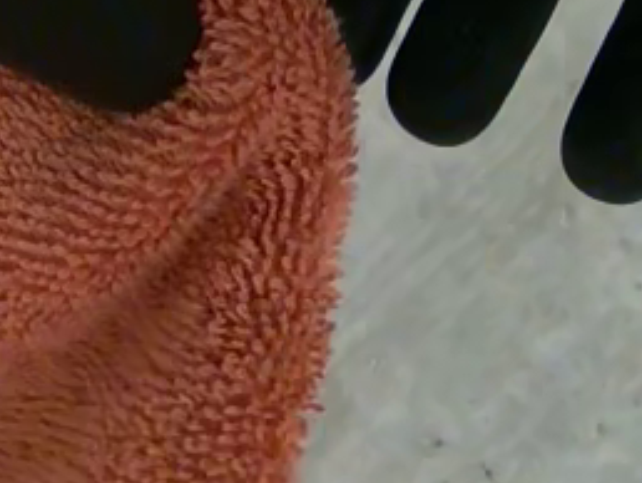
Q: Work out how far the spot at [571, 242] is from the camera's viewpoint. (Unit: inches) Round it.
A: 25
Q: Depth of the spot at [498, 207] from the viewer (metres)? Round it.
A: 0.67
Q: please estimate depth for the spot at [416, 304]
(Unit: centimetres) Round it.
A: 68
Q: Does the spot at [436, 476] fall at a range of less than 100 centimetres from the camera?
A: yes
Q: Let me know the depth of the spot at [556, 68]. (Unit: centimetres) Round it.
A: 66
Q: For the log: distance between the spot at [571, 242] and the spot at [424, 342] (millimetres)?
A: 120
